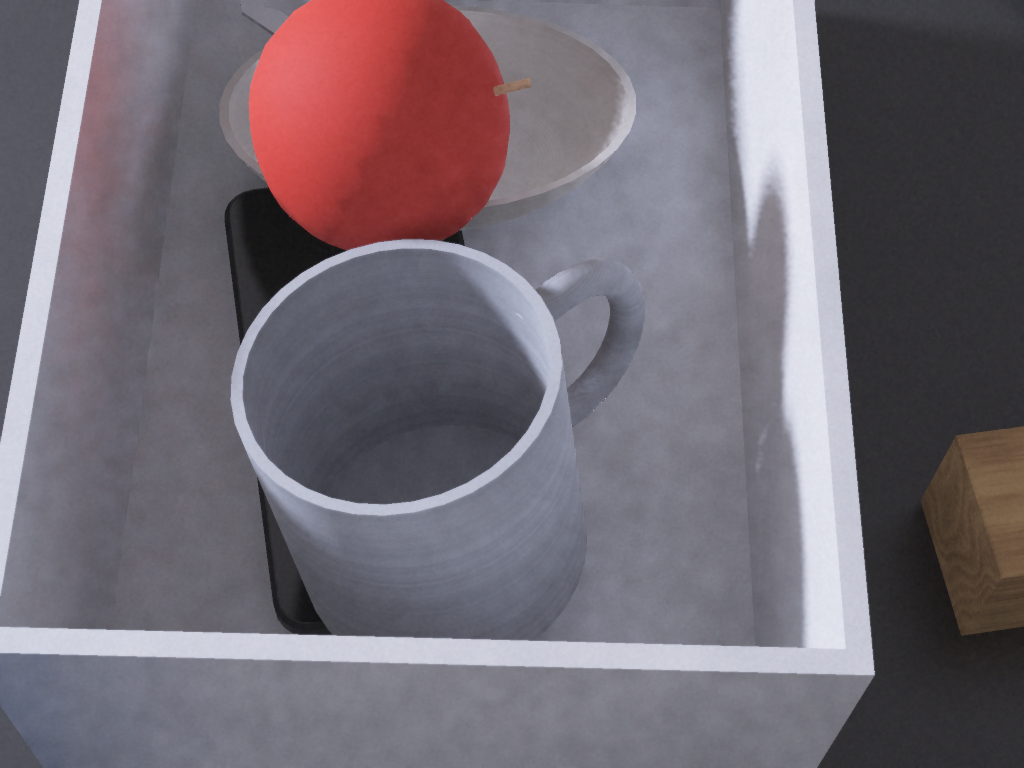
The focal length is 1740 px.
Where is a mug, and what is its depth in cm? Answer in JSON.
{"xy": [422, 419], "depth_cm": 52.3}
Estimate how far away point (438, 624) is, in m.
0.459
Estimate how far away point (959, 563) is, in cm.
51.1
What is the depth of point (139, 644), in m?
0.383
